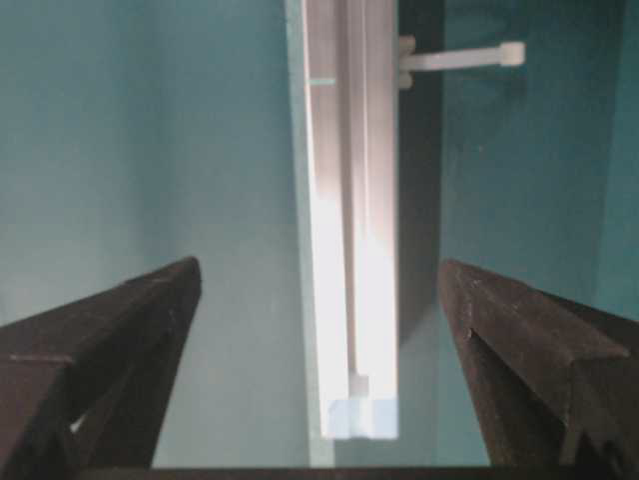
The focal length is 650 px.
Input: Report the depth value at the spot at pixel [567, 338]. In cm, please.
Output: Maybe 9.7 cm.
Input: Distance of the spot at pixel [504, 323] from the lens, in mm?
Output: 116 mm from the camera.
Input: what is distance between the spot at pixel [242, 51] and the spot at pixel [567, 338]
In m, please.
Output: Approximately 0.188 m.
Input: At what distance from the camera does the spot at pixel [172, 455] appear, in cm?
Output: The spot at pixel [172, 455] sits about 32.0 cm away.
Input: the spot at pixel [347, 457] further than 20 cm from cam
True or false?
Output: True
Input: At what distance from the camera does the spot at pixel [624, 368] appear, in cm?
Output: I'd estimate 8.6 cm.
